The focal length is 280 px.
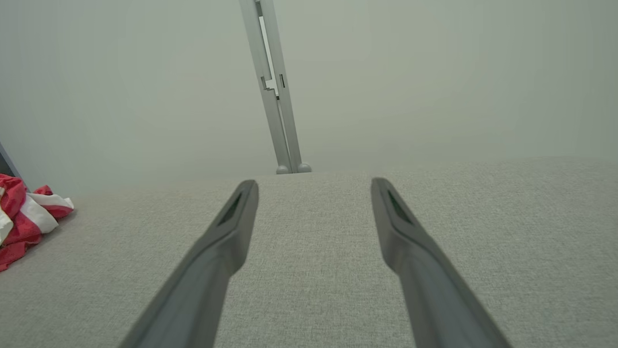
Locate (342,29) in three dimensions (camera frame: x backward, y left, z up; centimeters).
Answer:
(-65.4, -8.0, 34.0)

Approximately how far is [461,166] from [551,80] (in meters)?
0.450

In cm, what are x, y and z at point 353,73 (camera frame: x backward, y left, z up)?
(-69.7, -11.0, 25.0)

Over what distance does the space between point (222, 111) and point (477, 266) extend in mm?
707

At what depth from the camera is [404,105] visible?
2.353 ft

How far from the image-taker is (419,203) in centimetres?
35.3

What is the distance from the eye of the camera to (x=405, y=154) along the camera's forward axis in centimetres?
77.6

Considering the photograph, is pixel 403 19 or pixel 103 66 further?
pixel 103 66

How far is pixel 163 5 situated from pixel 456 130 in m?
0.807

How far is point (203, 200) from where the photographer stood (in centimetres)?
44.5

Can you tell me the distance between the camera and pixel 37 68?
0.789 m

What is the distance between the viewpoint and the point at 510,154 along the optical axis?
0.739 metres

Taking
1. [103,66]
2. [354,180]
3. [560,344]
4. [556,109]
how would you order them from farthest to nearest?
[103,66]
[556,109]
[354,180]
[560,344]

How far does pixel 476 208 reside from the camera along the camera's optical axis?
33.1cm

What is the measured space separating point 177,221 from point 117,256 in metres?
0.081

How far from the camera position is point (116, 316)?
0.267m

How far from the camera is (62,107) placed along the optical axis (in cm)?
83.9

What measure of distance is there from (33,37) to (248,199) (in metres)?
1.082

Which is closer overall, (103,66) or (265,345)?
(265,345)

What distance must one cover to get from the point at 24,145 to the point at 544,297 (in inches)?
54.17

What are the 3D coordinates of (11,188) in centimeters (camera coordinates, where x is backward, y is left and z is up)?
(-38.2, 42.6, -2.1)

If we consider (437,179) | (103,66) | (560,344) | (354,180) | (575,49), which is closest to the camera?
(560,344)
